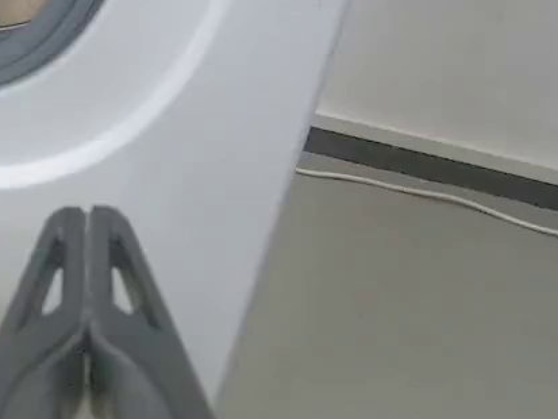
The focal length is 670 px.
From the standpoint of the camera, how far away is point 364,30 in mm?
962

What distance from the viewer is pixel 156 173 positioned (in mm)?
460

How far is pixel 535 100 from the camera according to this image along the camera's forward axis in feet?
3.278

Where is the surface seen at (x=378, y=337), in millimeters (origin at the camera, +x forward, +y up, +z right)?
(831, -146, 108)

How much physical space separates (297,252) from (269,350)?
0.174 metres

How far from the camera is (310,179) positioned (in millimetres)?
1040

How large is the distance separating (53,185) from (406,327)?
0.510 m

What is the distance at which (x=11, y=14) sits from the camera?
575mm

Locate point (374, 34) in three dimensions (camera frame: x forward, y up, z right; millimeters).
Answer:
(967, 237, 123)

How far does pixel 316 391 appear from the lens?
75.0 centimetres

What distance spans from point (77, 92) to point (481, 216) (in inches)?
29.09

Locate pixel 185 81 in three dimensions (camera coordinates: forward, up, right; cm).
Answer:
(41.6, 8.0, -5.7)

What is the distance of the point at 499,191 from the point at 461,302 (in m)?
0.235

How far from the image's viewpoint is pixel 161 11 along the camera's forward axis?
408mm

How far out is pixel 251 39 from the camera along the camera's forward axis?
39.4 cm

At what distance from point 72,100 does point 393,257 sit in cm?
58.7

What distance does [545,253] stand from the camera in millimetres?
1025
